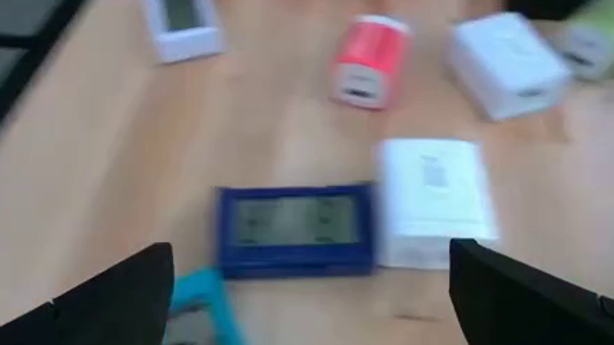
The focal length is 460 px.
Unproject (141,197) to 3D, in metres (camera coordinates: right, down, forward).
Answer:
(-0.074, 0.011, 0.201)

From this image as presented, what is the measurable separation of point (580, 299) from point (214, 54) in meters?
0.22

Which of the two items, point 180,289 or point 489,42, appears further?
point 489,42

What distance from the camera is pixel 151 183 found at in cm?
20.5

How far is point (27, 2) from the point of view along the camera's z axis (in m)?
0.29

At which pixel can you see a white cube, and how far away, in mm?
[507, 65], 216 mm

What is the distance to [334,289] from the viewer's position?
0.18 metres

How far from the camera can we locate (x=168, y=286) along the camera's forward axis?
0.10 m

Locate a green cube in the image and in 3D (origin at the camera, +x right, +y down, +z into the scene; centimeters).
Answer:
(609, 23), at (14.2, -7.0, 22.7)

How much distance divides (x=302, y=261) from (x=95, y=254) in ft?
0.29

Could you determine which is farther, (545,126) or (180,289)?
(545,126)

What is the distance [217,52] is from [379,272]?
0.496 feet

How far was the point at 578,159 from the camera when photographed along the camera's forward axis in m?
0.21

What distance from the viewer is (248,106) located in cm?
23.3

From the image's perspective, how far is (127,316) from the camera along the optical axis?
7.8cm

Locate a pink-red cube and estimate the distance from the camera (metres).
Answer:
(369, 61), 0.211 metres

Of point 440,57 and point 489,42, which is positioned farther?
point 440,57

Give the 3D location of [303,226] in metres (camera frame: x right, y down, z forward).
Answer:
(-0.002, 0.021, 0.181)

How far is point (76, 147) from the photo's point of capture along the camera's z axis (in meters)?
0.22

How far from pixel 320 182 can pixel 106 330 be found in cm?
14.2
